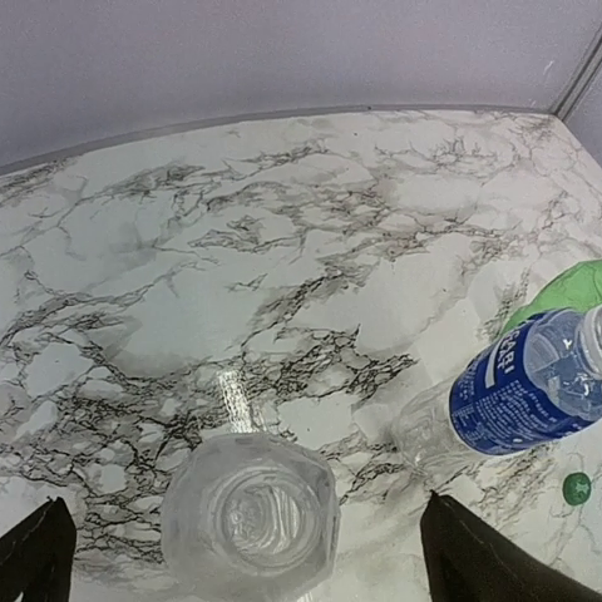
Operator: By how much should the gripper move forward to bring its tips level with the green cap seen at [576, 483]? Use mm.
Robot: 121
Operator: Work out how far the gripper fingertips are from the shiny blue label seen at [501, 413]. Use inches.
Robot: 5.5
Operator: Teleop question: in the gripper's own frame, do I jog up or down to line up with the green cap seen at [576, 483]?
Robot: down
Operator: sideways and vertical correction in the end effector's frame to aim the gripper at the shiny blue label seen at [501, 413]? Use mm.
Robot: 117 right and 27 down
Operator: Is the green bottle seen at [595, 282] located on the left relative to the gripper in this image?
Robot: no
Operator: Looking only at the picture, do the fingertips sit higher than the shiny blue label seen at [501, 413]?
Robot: no
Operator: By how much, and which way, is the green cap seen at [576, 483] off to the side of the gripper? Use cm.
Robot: 28.9 right
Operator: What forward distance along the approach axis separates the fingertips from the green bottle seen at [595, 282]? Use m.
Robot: 0.159
